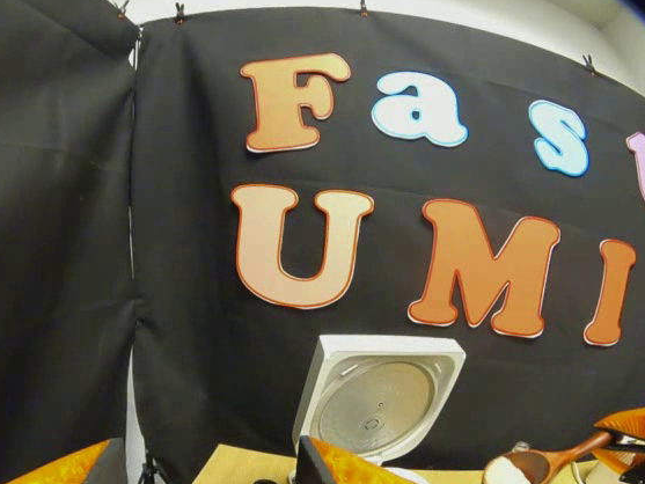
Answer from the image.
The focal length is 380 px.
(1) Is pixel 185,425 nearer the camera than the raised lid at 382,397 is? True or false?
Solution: false
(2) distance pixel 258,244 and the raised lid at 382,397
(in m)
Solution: 0.499 m
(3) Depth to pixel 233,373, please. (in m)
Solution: 0.866 m
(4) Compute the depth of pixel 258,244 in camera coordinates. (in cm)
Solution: 83.6 cm
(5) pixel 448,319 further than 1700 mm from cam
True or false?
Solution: false
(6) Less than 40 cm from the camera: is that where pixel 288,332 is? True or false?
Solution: false
